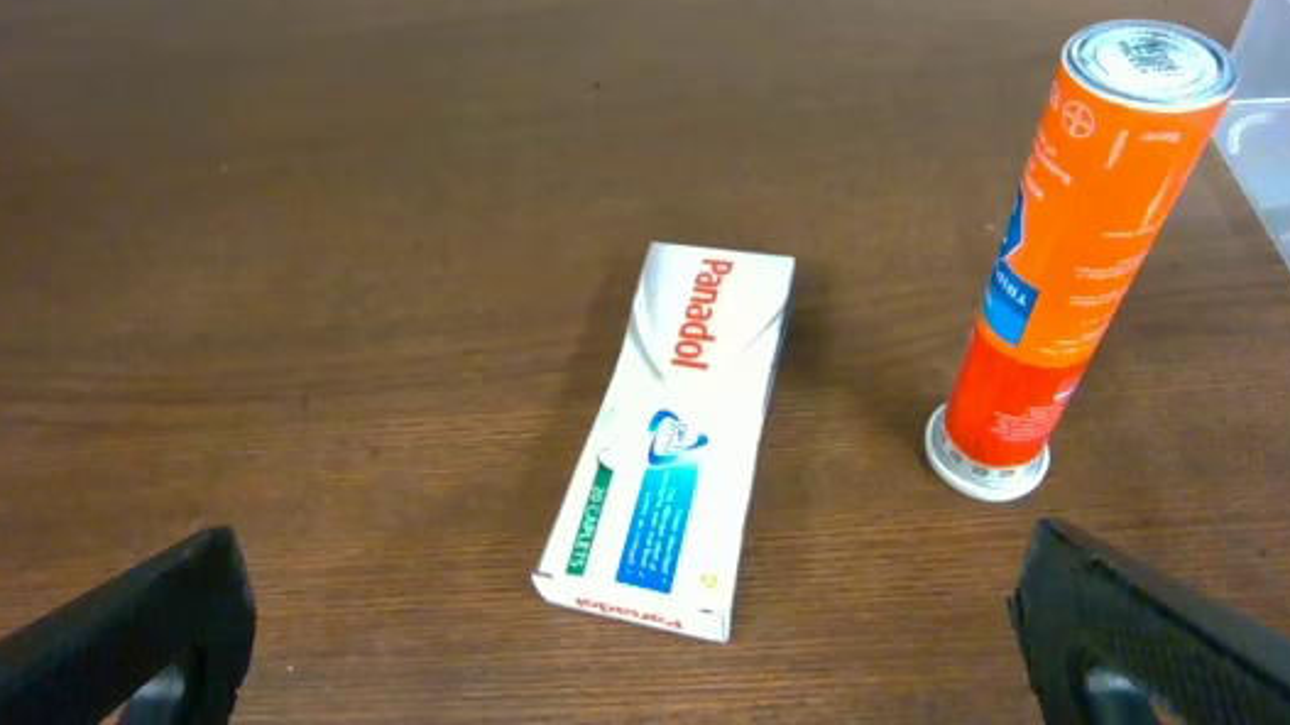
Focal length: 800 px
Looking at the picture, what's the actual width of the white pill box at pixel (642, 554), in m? 0.046 m
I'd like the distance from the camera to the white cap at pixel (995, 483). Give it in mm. 227 mm
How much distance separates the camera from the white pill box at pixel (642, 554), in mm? 203 mm
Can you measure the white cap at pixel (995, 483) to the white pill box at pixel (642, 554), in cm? 10.4 cm
